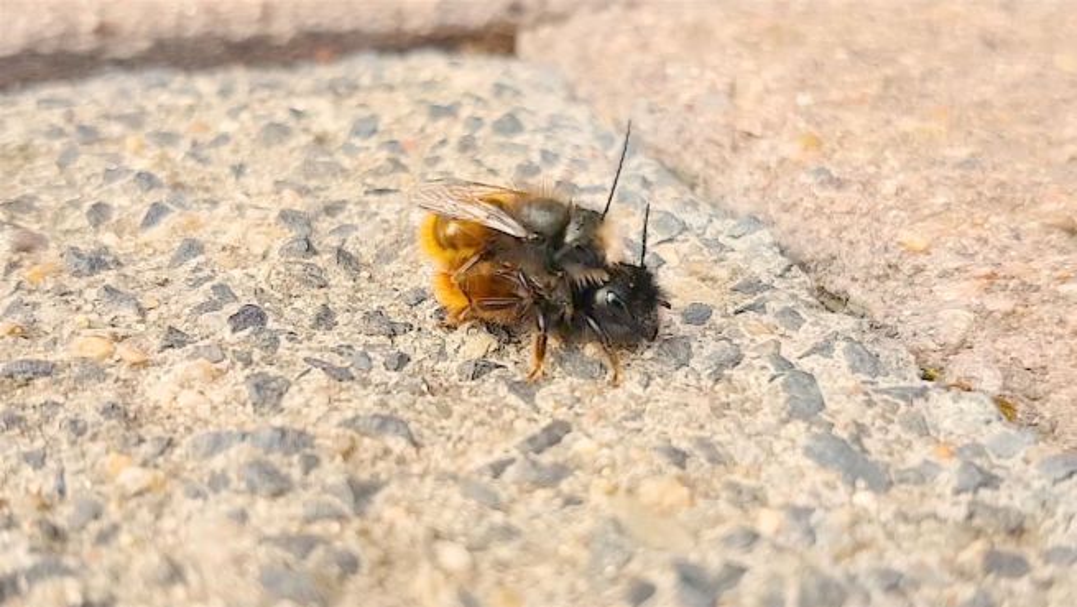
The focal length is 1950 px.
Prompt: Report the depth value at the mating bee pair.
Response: The camera is 0.102 m from the mating bee pair.

